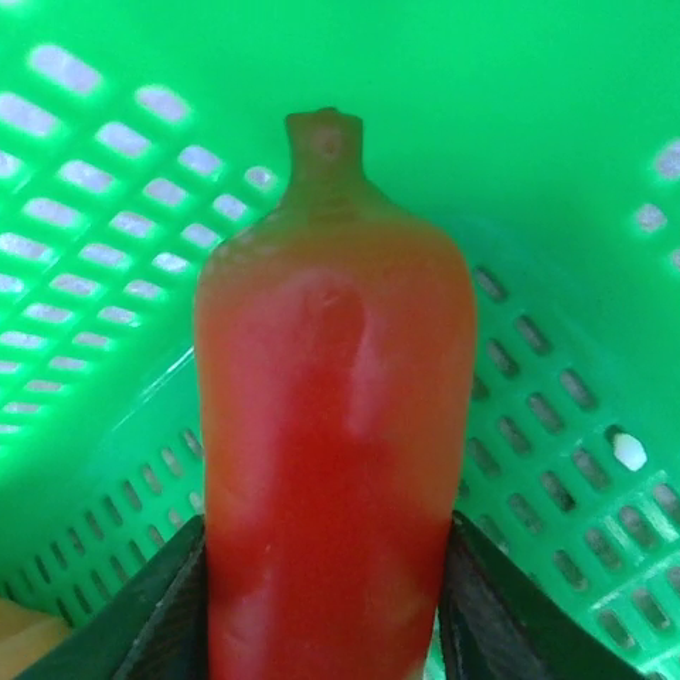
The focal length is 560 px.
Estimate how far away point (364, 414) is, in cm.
6.9
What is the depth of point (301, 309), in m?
0.07
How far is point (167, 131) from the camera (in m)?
0.07
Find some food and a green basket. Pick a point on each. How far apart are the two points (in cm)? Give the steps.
Food: pixel (333, 315), depth ~ 6.5 cm
Green basket: pixel (60, 152), depth ~ 6.6 cm
Difference across the image ~ 3.8 cm
Depth difference = 6.6 - 6.5 = 0.1 cm
Distance = sqrt(difference across the image**2 + depth difference**2) = sqrt(3.8**2 + 0.1**2) = 3.8 cm
